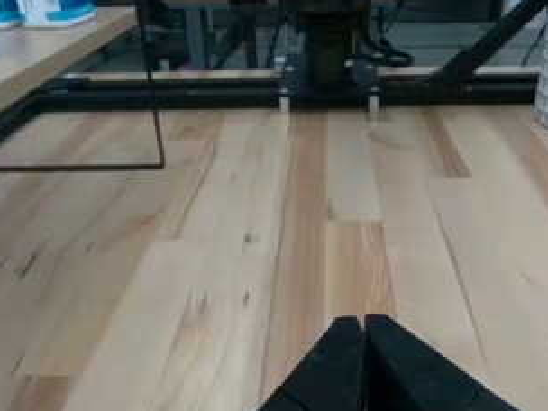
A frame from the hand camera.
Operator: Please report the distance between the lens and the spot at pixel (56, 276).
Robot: Roughly 410 millimeters from the viewpoint.
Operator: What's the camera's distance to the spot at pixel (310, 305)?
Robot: Roughly 363 millimeters.
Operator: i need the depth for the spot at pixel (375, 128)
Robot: Around 643 millimeters.
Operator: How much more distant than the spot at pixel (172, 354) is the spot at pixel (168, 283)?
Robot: 65 millimeters farther.
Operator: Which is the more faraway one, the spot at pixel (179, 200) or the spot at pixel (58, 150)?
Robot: The spot at pixel (58, 150), it's more distant.
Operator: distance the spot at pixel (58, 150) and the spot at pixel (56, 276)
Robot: Roughly 256 millimeters in a straight line.
